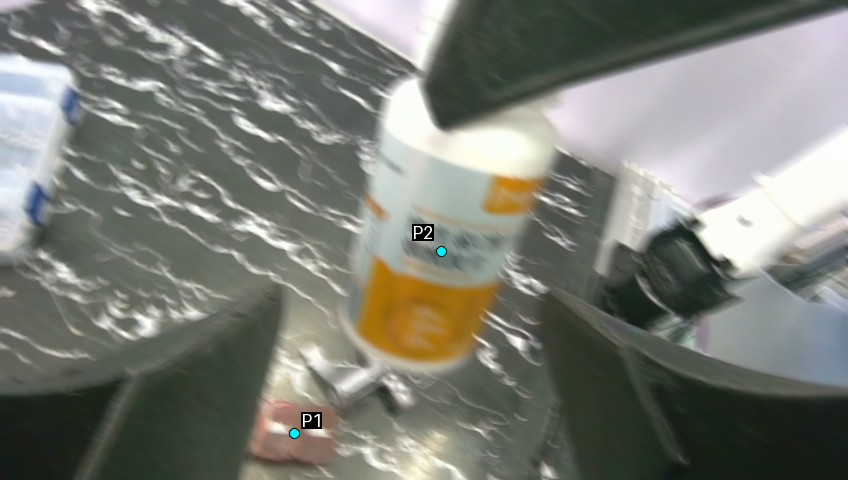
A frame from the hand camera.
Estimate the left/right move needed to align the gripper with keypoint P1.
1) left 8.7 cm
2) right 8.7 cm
1

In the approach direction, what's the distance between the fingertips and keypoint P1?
1.3 cm

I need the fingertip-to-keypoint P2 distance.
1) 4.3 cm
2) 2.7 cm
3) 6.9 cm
1

